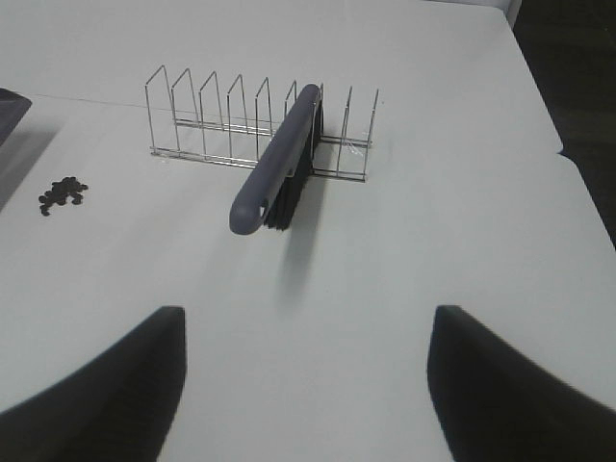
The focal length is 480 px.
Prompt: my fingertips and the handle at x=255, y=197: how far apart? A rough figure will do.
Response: The gap is 0.30 m.

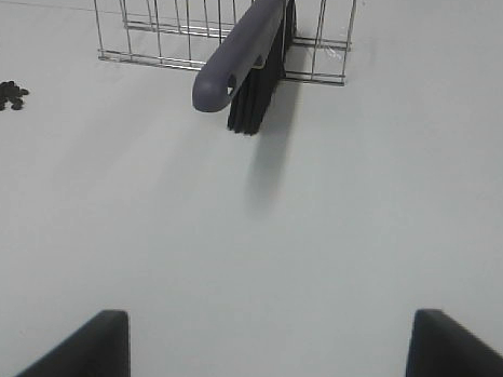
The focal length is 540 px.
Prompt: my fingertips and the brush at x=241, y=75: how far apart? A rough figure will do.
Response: The gap is 0.34 m.

